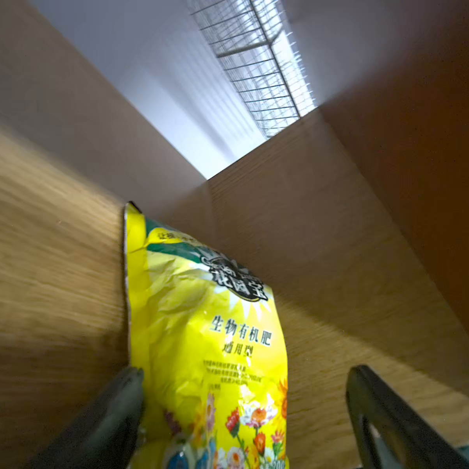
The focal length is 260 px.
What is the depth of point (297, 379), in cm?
17.7
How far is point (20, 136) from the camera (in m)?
0.11
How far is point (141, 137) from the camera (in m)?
0.20
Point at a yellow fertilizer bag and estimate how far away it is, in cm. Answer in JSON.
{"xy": [206, 337], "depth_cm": 9.9}
